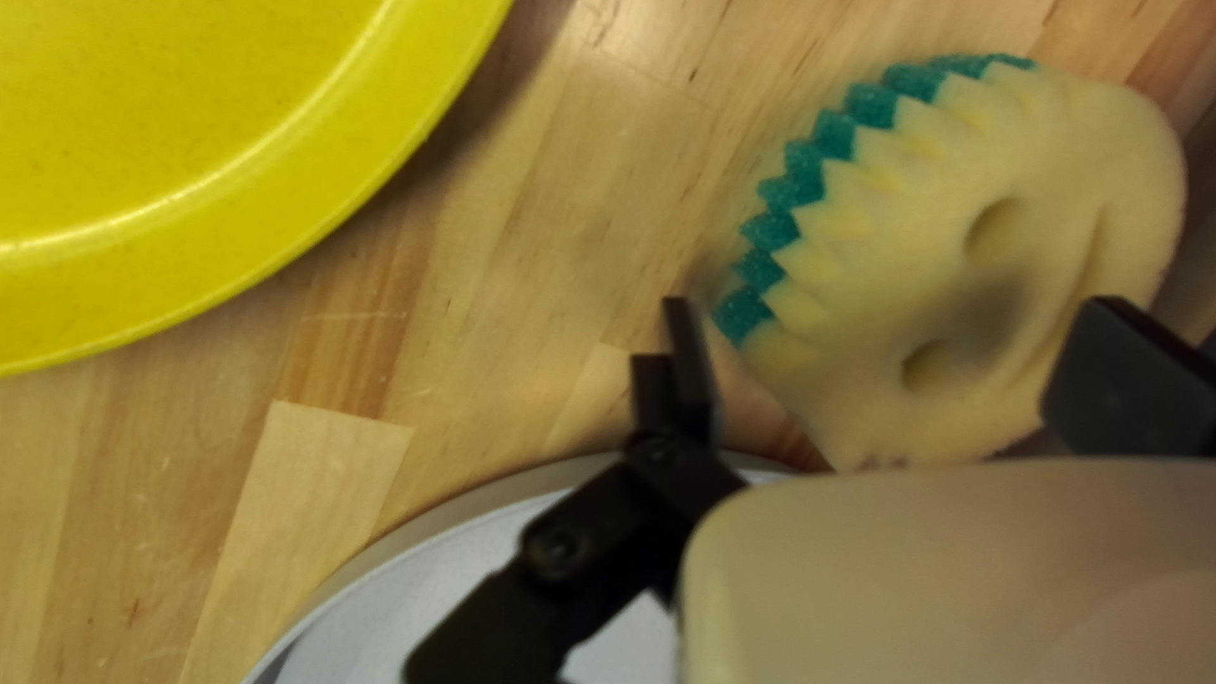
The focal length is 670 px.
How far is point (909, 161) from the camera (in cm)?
13.7
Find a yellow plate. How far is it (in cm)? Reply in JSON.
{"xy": [316, 166], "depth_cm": 12.3}
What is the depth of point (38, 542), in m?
0.163
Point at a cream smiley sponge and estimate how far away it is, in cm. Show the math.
Pixel: (1000, 253)
Endpoints: (796, 414), (1094, 82)
Size in pixels = √((1094 - 796)² + (414 - 82)²) = 446 px
Physical size ≈ 9.4 cm
Distance from the camera = focal length × physical size / size in pixels = 670 × 9.4 / 446 = 14.1 cm
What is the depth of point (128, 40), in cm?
11.6
